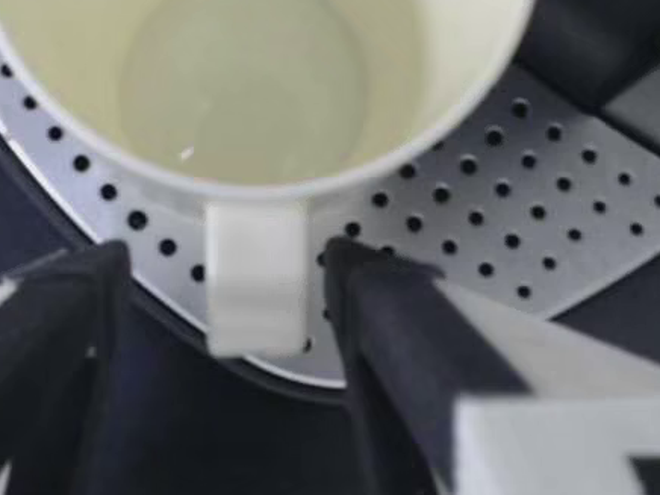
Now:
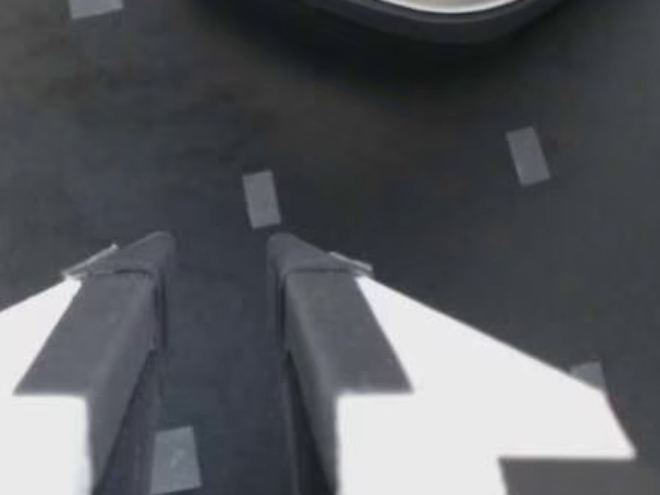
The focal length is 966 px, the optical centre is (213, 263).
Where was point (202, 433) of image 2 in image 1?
out of view
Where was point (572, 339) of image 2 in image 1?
out of view
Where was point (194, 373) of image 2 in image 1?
out of view
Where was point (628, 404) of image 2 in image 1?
out of view
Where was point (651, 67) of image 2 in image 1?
hidden
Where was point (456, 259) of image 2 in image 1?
out of view
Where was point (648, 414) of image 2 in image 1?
out of view
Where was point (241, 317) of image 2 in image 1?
out of view
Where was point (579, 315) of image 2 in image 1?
out of view
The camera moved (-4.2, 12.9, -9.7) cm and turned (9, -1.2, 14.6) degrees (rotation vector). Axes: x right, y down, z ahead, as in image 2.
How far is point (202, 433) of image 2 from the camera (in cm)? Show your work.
Match in image 1: out of view, so can't triangulate
Depth by eye ~ 30.3 cm
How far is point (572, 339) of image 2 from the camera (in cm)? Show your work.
Match in image 1: out of view, so can't triangulate
Depth by eye ~ 30.1 cm
